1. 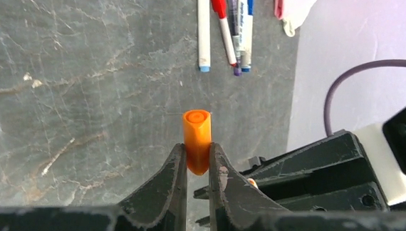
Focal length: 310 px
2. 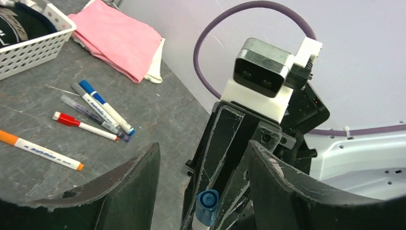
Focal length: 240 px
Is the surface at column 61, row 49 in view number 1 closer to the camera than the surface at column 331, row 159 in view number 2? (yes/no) Yes
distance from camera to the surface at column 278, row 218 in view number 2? Around 85 mm
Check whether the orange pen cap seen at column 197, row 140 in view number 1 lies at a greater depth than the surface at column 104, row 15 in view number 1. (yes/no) No
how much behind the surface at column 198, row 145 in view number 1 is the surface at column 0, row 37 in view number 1 Around 42 mm
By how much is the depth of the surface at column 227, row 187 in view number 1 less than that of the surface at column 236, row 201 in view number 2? 100 mm
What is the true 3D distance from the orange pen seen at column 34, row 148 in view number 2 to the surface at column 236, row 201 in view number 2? Around 304 mm
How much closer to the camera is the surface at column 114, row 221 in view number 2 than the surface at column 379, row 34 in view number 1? 605 mm
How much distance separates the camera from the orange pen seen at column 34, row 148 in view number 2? Around 341 mm
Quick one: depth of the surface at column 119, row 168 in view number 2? Around 101 mm
